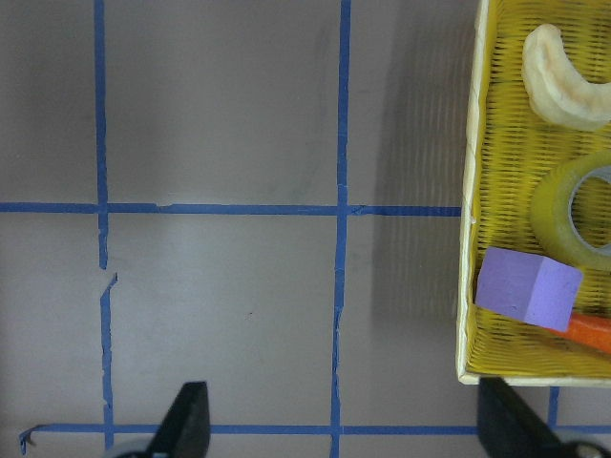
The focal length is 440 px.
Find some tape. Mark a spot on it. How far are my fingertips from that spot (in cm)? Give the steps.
Where the fingertips would meet: at (340, 390), depth ≈ 16.0 cm
Tape: at (557, 233), depth ≈ 40.2 cm
Forward = object depth - fingertip depth = 40.2 - 16.0 = 24.2 cm
Right of the fingertips ≈ 21.5 cm
Down from the fingertips ≈ -5.5 cm
Distance = √(forward² + right² + down²) = √(24.2² + 21.5² + (-5.5)²) = 32.8 cm
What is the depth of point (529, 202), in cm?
45.3
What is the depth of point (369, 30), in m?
0.435
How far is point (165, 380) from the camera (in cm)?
47.4
